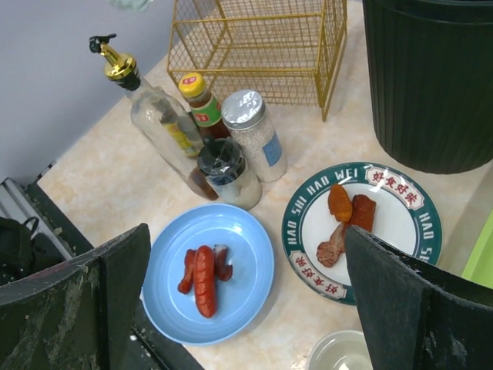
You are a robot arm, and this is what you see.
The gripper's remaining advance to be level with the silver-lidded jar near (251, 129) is 25.0cm.
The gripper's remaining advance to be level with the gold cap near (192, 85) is 27.9cm.
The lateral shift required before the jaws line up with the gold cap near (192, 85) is 7.2cm to the left.
